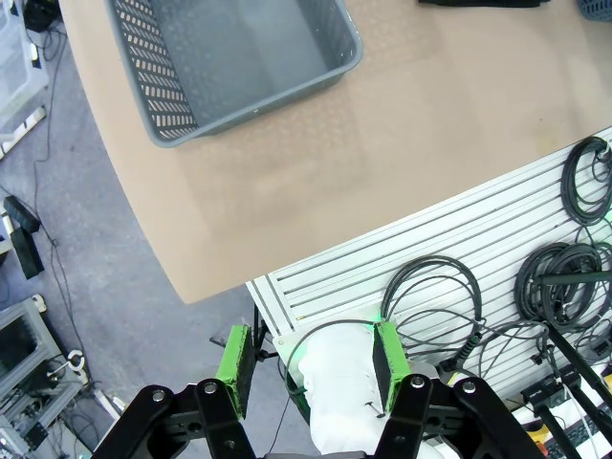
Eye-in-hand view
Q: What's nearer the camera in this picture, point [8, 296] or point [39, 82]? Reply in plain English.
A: When point [8, 296] and point [39, 82] are compared by distance to the camera, the closer is point [39, 82].
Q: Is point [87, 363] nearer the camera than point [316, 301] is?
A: No.
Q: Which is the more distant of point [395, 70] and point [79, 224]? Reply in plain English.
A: In this photo, of point [395, 70] and point [79, 224], the more distant one is point [79, 224].
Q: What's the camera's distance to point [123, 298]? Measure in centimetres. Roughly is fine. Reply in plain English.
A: The depth of point [123, 298] is 151 centimetres.
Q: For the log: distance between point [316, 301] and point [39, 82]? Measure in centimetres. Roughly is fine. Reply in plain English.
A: The actual distance between point [316, 301] and point [39, 82] is close to 164 centimetres.
